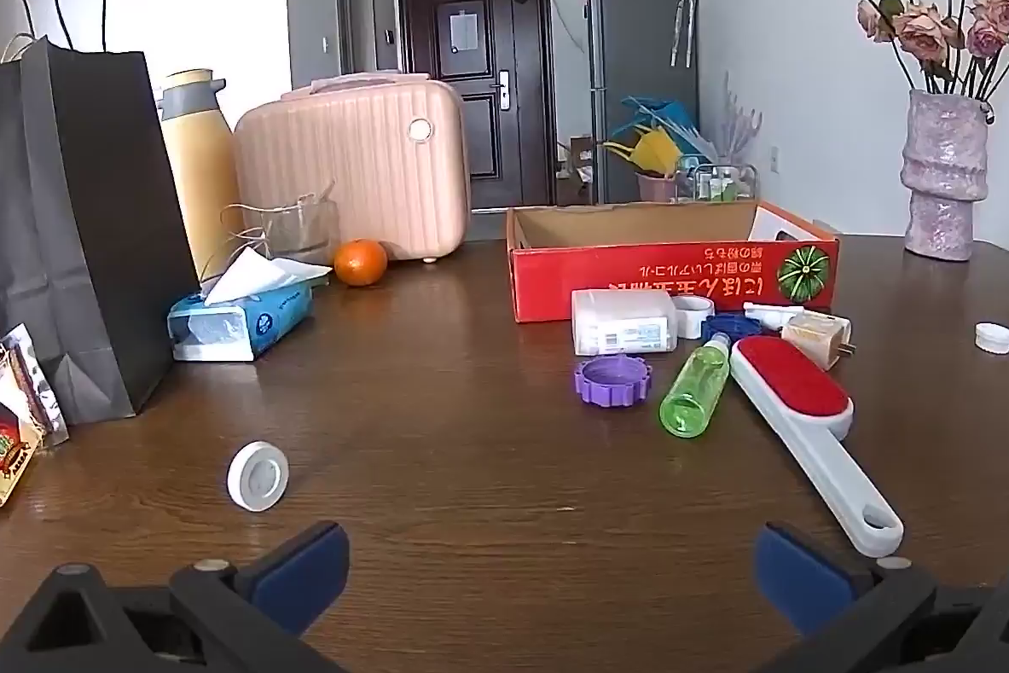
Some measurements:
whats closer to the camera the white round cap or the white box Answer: The white round cap, I think.
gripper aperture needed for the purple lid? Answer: Around 5.1 cm, I'd say.
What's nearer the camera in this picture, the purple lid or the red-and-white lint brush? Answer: That would be the red-and-white lint brush.
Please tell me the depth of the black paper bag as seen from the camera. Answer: The black paper bag sits about 38.4 cm away.
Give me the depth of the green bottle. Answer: The camera is 41.0 cm from the green bottle.
